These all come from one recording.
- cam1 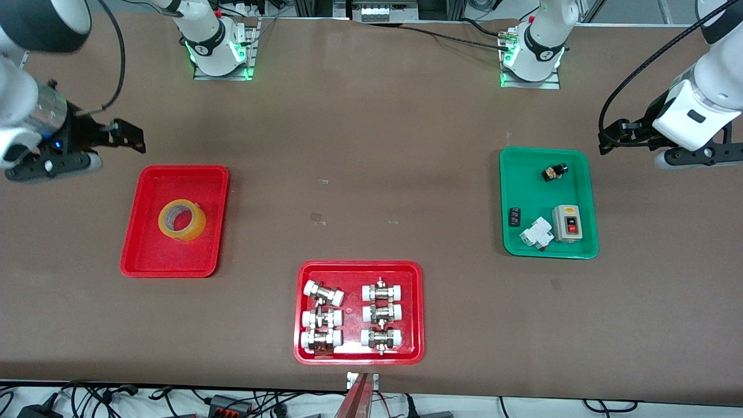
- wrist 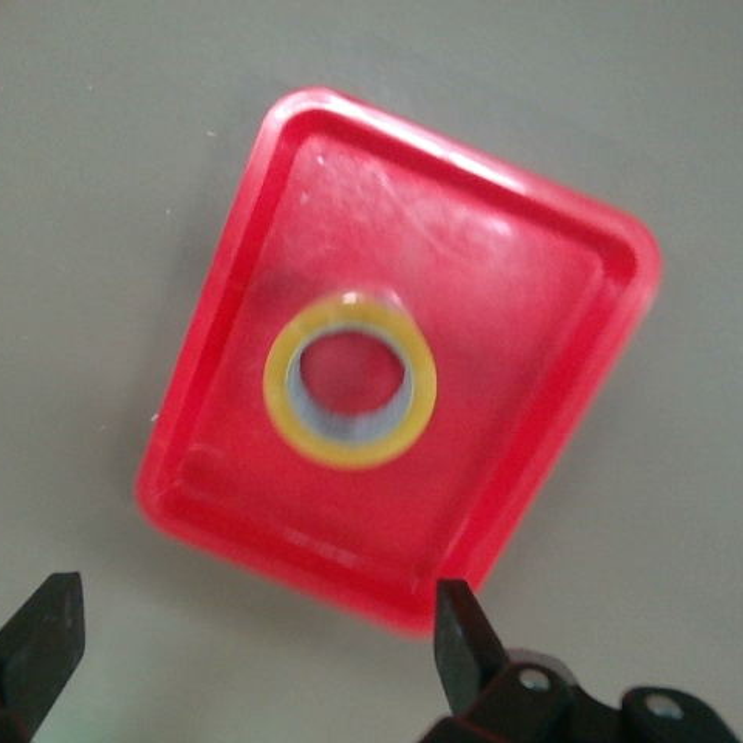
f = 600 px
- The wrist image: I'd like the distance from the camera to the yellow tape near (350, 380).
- 43.7 centimeters
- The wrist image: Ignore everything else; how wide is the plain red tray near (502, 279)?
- 26.6 centimeters
